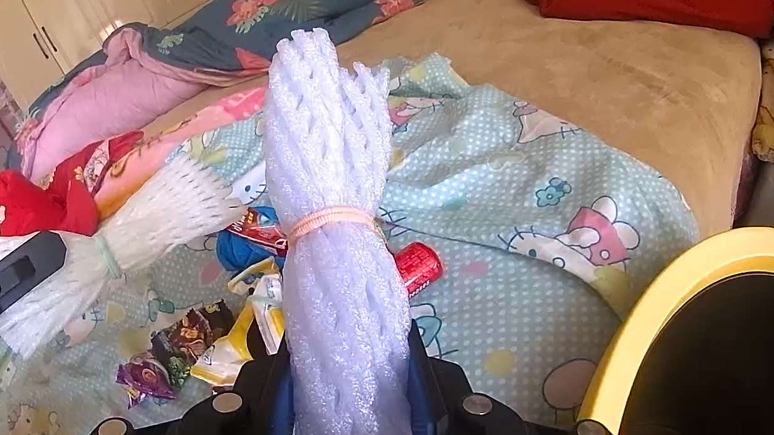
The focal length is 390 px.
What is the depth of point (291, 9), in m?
0.80
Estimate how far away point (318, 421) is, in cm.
8.7
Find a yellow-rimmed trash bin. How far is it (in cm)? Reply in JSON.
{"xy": [662, 288], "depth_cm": 14.2}
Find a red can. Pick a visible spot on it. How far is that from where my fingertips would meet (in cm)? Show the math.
Where the fingertips would meet: at (355, 341), depth ≈ 12.9 cm
Red can: at (418, 262), depth ≈ 23.4 cm
Ahead = object depth - fingertip depth = 23.4 - 12.9 = 10.5 cm
Right of the fingertips ≈ 4.0 cm
Down from the fingertips ≈ -2.0 cm
Distance = √(ahead² + right² + down²) = √(10.5² + 4.0² + (-2.0)²) = 11.4 cm
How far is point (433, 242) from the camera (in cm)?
27.1
